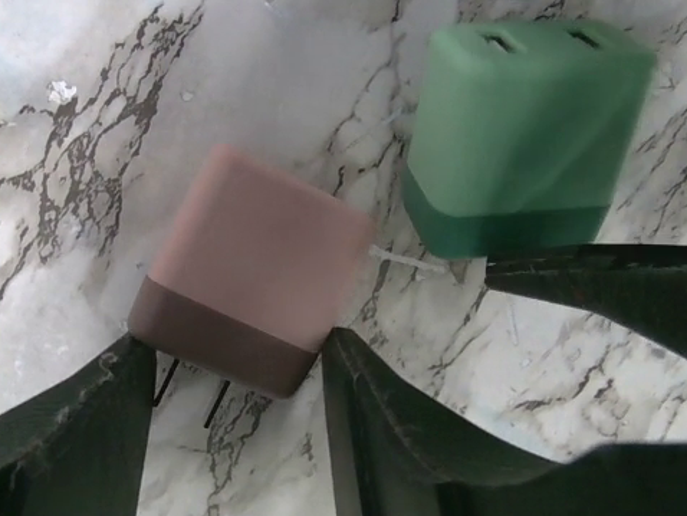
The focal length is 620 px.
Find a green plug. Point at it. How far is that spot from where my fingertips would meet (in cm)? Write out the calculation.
Where the fingertips would meet: at (241, 344), depth ≈ 14.9 cm
Green plug: at (533, 86), depth ≈ 11.6 cm
Forward = object depth - fingertip depth = 11.6 - 14.9 = -3.3 cm
Right of the fingertips ≈ 5.6 cm
Down from the fingertips ≈ -5.2 cm
Distance = √(forward² + right² + down²) = √((-3.3)² + 5.6² + (-5.2)²) = 8.3 cm
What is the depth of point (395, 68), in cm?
15.1
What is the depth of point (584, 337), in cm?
17.0
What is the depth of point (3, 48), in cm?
14.1
